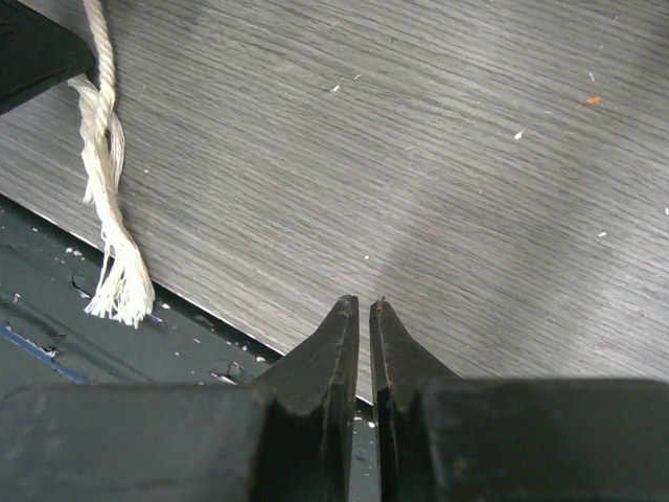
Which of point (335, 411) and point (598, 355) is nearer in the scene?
point (335, 411)

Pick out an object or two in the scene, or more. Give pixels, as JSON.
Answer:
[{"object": "frayed cream cord", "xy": [107, 167]}]

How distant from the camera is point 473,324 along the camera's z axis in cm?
18.1

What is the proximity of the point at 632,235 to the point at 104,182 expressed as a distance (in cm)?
22.8

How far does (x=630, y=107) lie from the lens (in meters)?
0.16

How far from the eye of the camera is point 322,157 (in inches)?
7.74

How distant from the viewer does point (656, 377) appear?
0.16m

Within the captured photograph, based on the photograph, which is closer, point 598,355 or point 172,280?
point 598,355

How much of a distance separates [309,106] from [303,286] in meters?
0.08

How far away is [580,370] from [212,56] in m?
0.21

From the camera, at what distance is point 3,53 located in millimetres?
187

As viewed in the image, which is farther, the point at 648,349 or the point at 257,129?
the point at 257,129

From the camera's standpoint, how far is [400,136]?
186 millimetres

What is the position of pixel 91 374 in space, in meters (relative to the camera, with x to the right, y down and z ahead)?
(-0.124, 0.064, 0.241)

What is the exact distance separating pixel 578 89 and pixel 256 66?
0.13m

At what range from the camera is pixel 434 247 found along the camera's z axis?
0.18 m

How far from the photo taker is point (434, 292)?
185 mm

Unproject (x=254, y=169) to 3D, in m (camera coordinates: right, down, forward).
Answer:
(-0.035, -0.036, 0.207)
